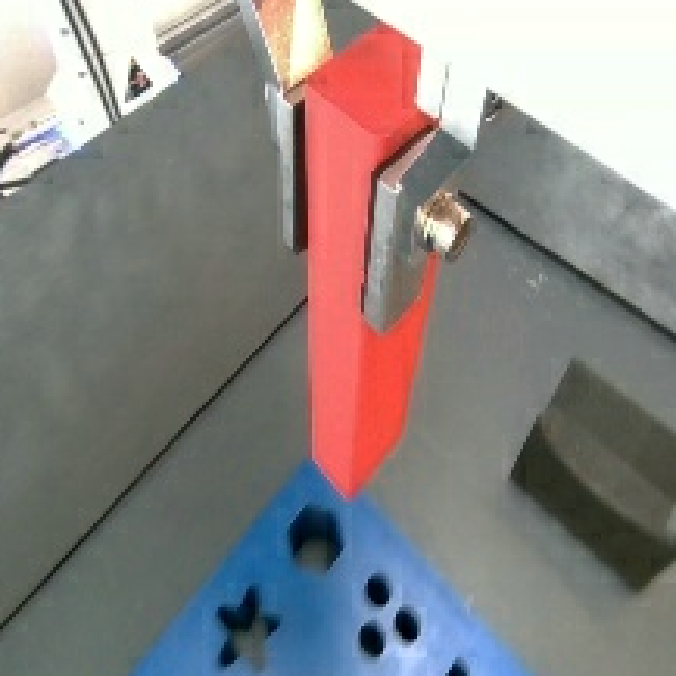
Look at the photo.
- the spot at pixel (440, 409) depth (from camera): 0.48 meters
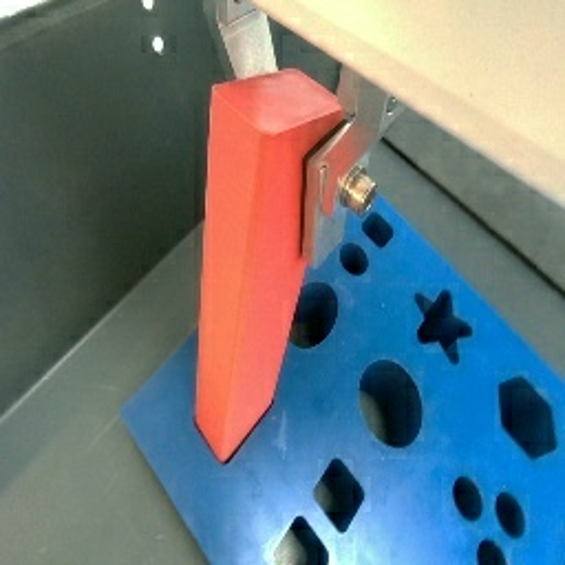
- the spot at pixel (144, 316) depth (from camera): 0.26 meters
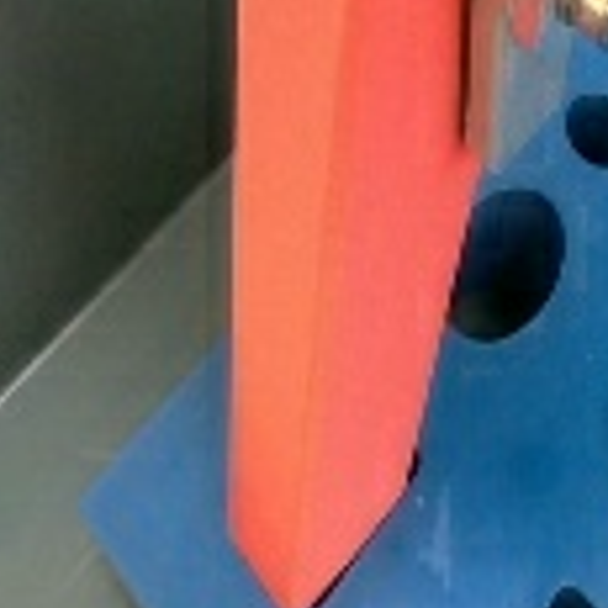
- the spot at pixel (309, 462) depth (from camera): 0.16 meters
